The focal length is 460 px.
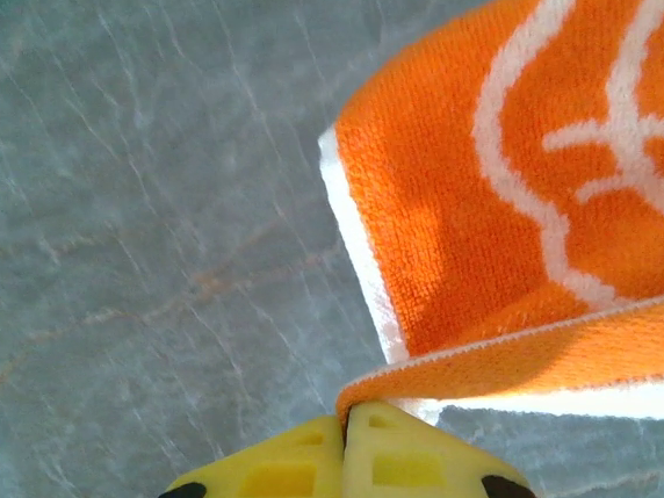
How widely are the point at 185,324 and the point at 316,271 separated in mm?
50

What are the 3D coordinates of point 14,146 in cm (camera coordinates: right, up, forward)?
(-10.9, 3.5, 15.8)

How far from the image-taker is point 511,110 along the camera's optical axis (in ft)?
0.390

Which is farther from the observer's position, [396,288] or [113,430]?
[113,430]

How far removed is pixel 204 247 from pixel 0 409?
4.31 inches

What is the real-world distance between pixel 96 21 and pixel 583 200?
0.155 meters

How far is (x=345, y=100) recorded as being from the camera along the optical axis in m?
0.134

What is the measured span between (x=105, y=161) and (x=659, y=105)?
0.162 m

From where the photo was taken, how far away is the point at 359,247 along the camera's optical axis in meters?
0.131

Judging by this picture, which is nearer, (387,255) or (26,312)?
(387,255)

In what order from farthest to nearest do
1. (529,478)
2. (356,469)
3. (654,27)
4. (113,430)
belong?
1. (113,430)
2. (529,478)
3. (654,27)
4. (356,469)

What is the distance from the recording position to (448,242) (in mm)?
126

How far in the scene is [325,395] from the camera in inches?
5.84

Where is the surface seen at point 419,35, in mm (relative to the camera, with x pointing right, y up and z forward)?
(25, 60, 128)

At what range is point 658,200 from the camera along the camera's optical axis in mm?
115

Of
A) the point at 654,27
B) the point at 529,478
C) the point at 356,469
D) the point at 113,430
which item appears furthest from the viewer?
the point at 113,430

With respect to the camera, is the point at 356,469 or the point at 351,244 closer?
the point at 356,469

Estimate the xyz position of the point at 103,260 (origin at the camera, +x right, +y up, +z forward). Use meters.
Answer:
(-0.078, -0.004, 0.157)

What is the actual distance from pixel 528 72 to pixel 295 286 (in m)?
0.089

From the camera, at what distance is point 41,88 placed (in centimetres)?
15.3

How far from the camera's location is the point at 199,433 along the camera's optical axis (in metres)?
0.160

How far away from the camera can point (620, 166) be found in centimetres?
11.6

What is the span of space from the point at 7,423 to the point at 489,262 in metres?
0.187
